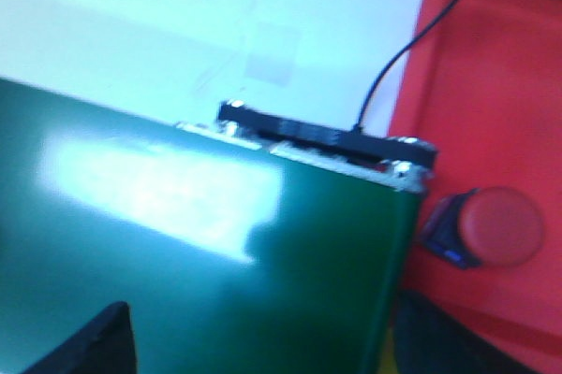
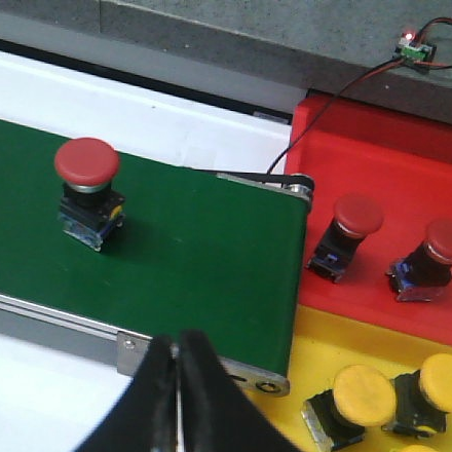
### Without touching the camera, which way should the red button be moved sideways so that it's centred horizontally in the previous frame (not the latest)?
Left

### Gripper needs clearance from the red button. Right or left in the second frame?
Right

